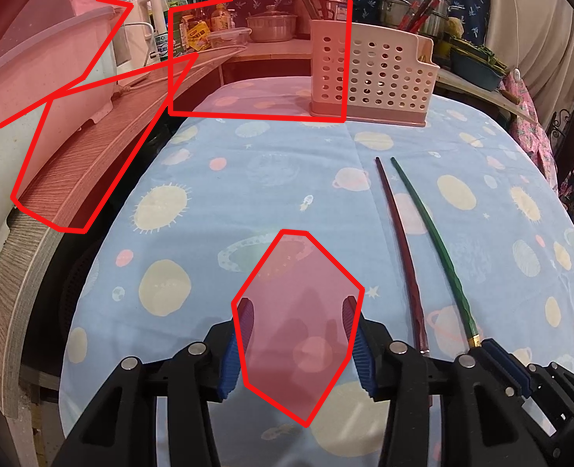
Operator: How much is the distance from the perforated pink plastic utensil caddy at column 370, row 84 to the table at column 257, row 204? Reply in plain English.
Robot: As the crow flies, the perforated pink plastic utensil caddy at column 370, row 84 to the table at column 257, row 204 is 0.228 metres.
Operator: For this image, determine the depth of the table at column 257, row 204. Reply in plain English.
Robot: The table at column 257, row 204 is at a depth of 0.210 metres.
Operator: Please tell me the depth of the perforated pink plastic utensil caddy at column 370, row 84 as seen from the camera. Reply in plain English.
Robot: The distance from the camera to the perforated pink plastic utensil caddy at column 370, row 84 is 0.263 metres.
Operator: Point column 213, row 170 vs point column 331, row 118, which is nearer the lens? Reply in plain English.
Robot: In the comparison between point column 213, row 170 and point column 331, row 118, the closer to the camera is point column 213, row 170.
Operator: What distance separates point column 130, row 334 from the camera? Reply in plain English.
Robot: In camera coordinates, point column 130, row 334 has a depth of 0.140 metres.
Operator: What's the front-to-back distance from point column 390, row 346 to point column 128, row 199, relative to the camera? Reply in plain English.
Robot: The camera's distance to point column 128, row 199 is greater than its distance to point column 390, row 346 by 0.159 metres.
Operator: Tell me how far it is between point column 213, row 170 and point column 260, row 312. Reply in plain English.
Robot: As the crow flies, point column 213, row 170 to point column 260, row 312 is 0.164 metres.
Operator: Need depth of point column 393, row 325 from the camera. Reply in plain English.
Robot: From the viewpoint of this photo, point column 393, row 325 is 0.141 metres away.
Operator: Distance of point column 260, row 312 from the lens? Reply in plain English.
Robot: Point column 260, row 312 sits 0.153 metres from the camera.
